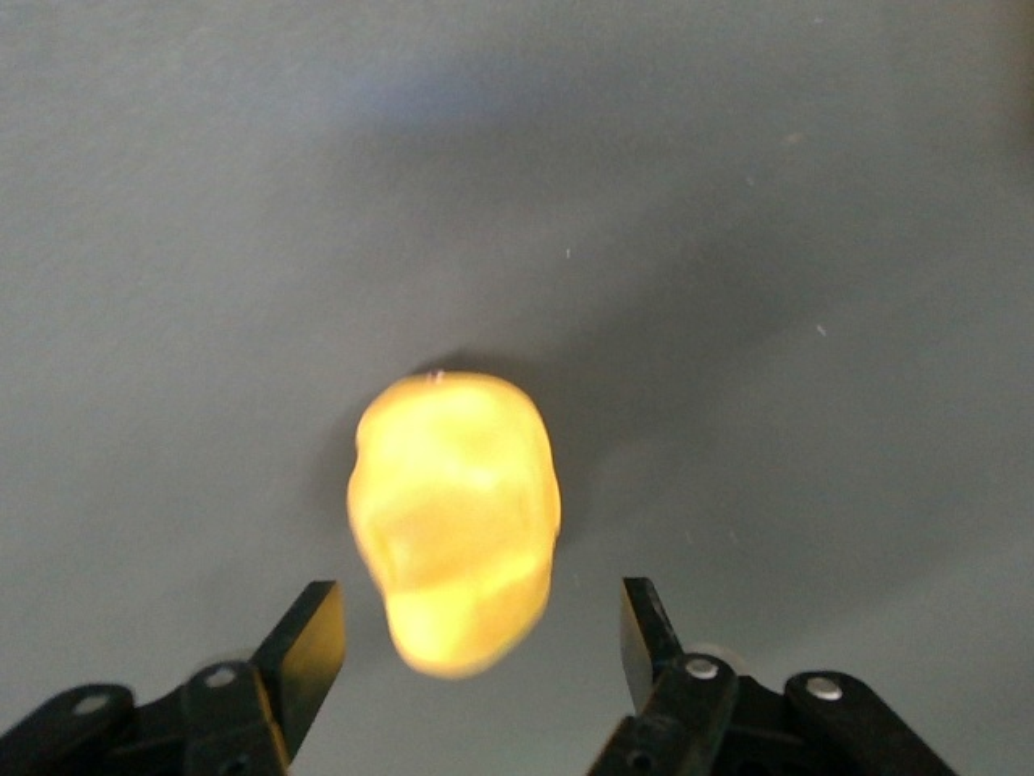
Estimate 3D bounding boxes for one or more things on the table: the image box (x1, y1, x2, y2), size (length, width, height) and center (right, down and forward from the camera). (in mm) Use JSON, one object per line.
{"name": "yellow bell pepper", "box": [347, 372, 561, 677], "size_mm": [76, 58, 52], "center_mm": [-16, 36, 188]}

